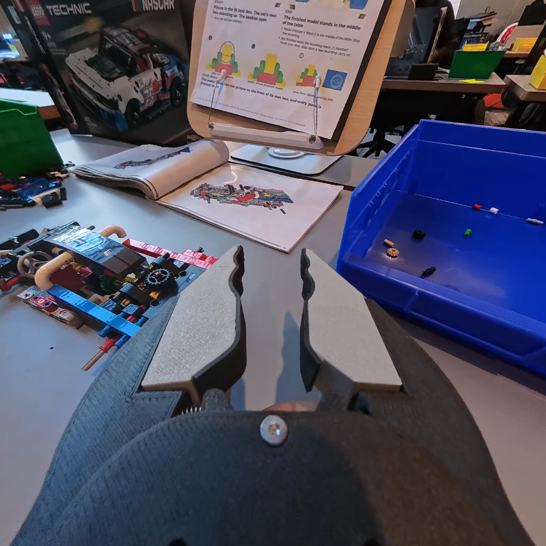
What is the depth value of the surface at column 470, row 155 (centimetres)? Answer in a sentence. The surface at column 470, row 155 sits about 31.5 centimetres away.
Which is the more faraway one, the surface at column 385, row 318 or the surface at column 315, row 28? Answer in a sentence. The surface at column 315, row 28 is farther.
Kindly provide the distance between the surface at column 315, row 28 and the surface at column 235, row 175. Measure in centimetres. Tell me briefly. Close to 24.3 centimetres.
What's the depth to the surface at column 81, row 207 (centimetres)? Tell me briefly. Roughly 36.5 centimetres from the viewpoint.
please estimate depth for the surface at column 345, row 300
Measure in centimetres. Tell me briefly. Roughly 9.3 centimetres.
How far is the surface at column 81, row 207 located from the surface at column 385, row 318 (centimetres)? Answer in a sentence. I get 46.2 centimetres.
Which one's nearer, the surface at column 235, row 175 or the surface at column 285, row 134? Answer in a sentence. The nearer one is the surface at column 285, row 134.
need distance the surface at column 470, row 155 to the surface at column 285, row 134
Measure in centimetres. Tell me briefly. Around 26.7 centimetres.
